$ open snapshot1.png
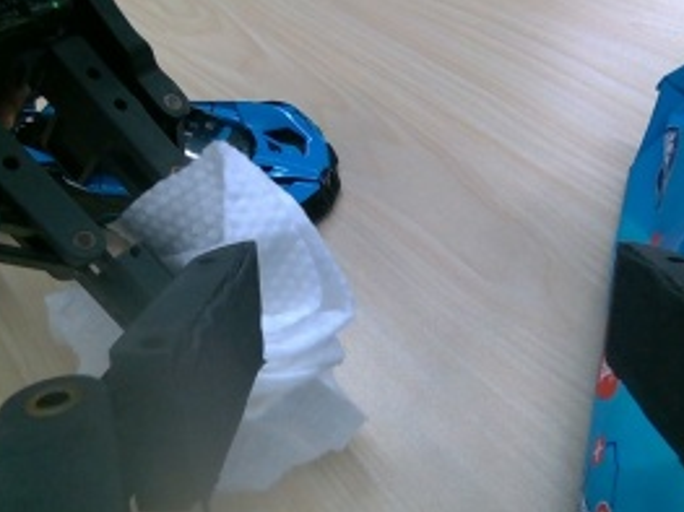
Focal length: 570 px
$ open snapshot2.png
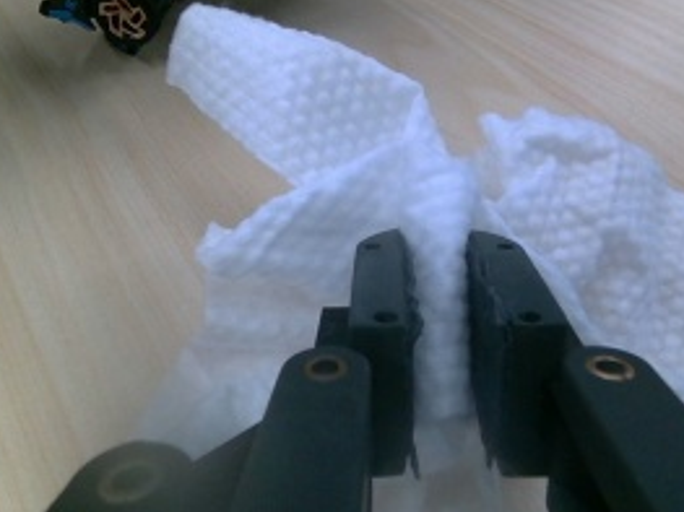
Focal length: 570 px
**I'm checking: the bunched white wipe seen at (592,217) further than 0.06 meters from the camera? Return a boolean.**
true

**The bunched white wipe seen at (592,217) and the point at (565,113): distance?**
approximately 0.064 meters

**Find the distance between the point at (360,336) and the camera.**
approximately 0.071 meters

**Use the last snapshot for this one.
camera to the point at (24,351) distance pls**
approximately 0.150 meters

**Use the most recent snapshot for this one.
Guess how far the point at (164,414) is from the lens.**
approximately 0.116 meters

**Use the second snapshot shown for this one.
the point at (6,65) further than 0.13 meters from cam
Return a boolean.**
true

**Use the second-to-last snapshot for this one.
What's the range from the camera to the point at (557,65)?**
approximately 0.281 meters

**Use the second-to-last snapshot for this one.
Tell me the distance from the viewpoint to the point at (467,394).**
approximately 0.174 meters

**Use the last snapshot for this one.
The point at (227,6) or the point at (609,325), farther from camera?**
the point at (227,6)

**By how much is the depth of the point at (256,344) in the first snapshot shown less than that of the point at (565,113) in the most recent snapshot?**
0.067 meters

